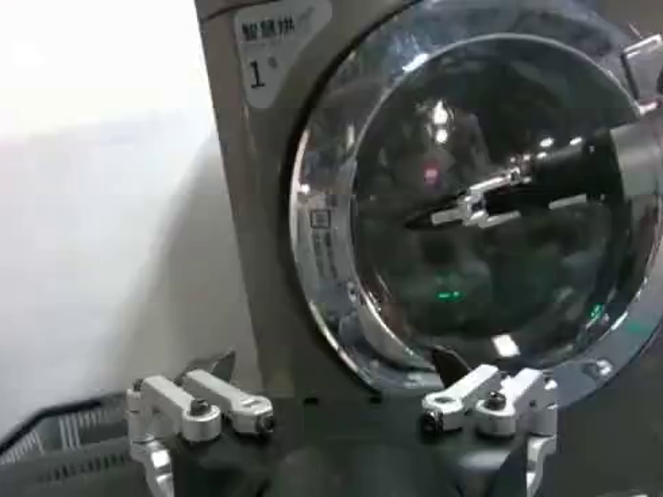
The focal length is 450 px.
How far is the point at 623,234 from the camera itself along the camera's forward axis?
1.861 feet

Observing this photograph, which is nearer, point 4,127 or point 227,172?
point 227,172

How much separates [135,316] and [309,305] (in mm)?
1039

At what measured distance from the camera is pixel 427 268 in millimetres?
596

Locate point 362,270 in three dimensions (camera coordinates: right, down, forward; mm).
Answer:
(37, 27, 543)

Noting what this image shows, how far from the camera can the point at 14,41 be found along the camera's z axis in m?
1.252

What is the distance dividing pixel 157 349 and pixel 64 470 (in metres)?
0.522

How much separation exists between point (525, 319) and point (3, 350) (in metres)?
1.539

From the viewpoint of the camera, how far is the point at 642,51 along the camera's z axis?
0.349 metres

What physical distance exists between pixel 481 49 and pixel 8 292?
4.909 feet

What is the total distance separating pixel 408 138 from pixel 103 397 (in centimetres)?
116.3

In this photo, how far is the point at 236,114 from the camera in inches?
21.73

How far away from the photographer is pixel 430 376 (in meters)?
0.540

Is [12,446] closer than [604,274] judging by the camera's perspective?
No

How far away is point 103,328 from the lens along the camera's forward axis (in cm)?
137.8

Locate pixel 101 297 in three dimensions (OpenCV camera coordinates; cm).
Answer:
(-72.1, 15.5, 136.4)

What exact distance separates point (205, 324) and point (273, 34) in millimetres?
1048

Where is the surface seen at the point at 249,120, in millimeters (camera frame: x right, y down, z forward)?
(-102, -157, 545)

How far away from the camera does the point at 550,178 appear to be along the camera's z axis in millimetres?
397

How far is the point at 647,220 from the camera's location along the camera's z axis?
0.552 meters

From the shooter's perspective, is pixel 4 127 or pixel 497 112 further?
pixel 4 127
